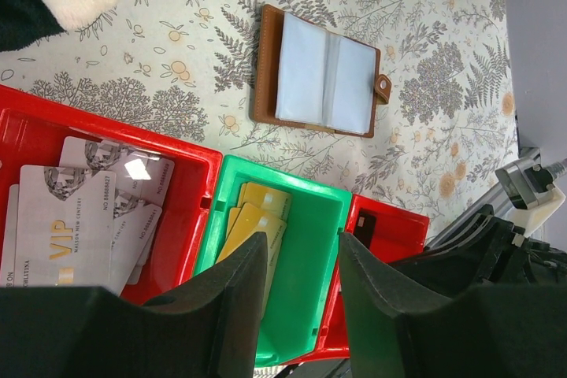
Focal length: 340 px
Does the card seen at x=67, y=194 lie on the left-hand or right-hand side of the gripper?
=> Left
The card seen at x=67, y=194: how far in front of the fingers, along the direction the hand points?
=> 0.065m
